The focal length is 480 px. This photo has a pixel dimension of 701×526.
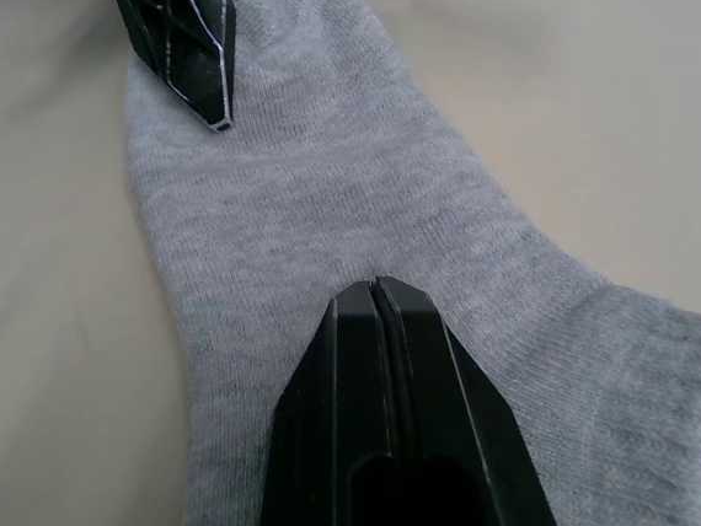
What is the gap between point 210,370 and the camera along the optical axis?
0.09 meters

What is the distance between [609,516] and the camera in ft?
0.23

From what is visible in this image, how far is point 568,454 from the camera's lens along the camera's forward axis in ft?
0.25

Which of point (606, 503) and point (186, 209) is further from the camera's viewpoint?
point (186, 209)

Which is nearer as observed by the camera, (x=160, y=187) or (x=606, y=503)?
(x=606, y=503)

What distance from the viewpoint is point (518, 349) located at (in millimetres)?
87

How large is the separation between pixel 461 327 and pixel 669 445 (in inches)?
1.41

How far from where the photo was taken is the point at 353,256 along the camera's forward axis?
0.10 m

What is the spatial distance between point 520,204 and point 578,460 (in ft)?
0.18

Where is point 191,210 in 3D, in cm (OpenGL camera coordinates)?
(-3.7, 1.2, -11.1)

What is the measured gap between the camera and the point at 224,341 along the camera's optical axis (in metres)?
0.09

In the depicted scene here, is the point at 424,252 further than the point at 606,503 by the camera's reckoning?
Yes

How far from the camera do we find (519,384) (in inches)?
3.32

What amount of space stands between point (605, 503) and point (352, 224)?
0.07 meters

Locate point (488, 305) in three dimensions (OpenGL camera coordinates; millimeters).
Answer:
(26, -8, -93)

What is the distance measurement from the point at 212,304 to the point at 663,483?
80 millimetres

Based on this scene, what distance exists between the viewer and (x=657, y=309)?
3.44 inches

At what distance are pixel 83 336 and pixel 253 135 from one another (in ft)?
0.21

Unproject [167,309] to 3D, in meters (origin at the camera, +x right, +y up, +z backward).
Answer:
(-0.038, -0.010, -0.100)

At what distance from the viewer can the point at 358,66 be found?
0.14 metres
